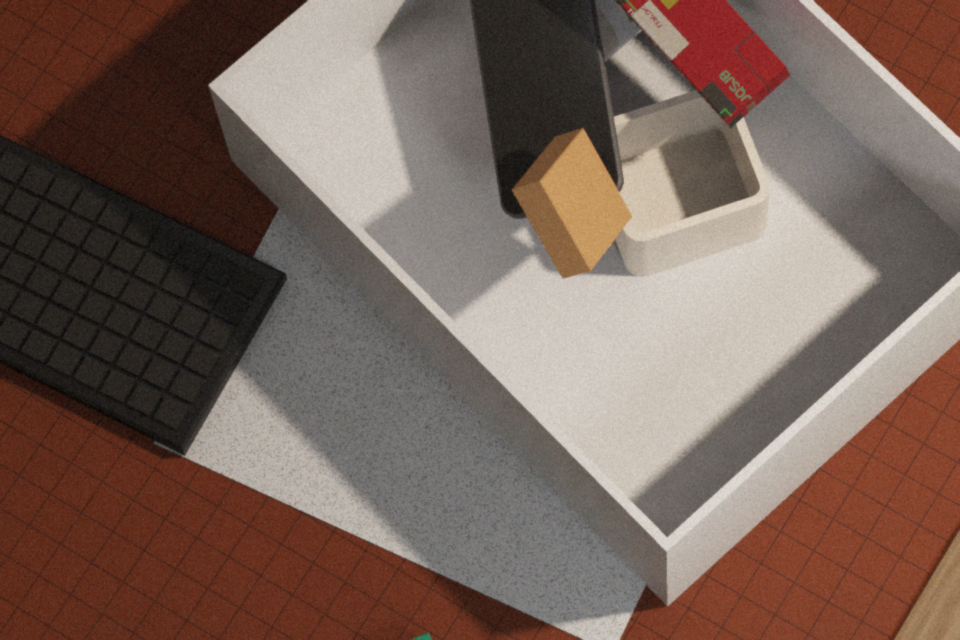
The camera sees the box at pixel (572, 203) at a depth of 2.12 metres.
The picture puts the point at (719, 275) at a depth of 2.22 metres.
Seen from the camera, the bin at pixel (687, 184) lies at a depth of 2.24 metres.
